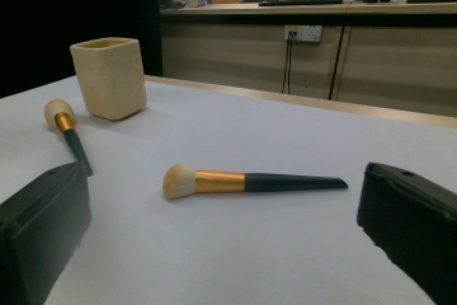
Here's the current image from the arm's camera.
**Can you estimate how wide the cup actually is in cm?**
9.4 centimeters.

**Taking depth into account, what's the distance between the cup at pixel x=107, y=57 and the brush at pixel x=187, y=181 in cm?**
22.6 centimeters.

**Tell which is farther away: the cup or the brush at pixel x=187, y=181.**
The cup.

